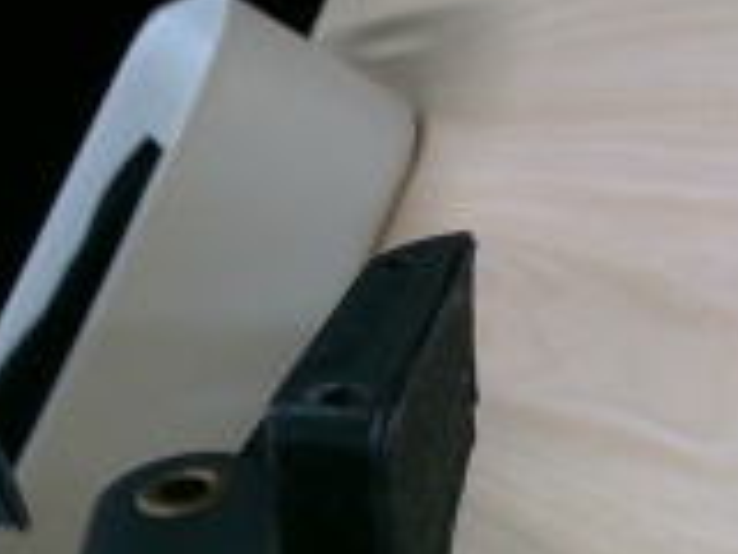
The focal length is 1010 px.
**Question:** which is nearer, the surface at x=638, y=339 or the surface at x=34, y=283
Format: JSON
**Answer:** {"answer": "surface at x=638, y=339"}

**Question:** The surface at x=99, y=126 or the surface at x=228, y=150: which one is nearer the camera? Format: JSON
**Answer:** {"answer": "surface at x=228, y=150"}

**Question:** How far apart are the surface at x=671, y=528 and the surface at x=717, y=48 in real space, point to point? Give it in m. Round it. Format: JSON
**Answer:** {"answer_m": 0.14}

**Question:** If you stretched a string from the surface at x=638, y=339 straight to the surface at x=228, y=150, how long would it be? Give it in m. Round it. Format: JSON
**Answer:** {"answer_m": 0.19}

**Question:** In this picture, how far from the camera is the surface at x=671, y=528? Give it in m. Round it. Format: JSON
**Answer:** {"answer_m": 0.23}

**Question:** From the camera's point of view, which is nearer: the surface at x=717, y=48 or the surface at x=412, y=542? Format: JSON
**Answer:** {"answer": "surface at x=412, y=542"}

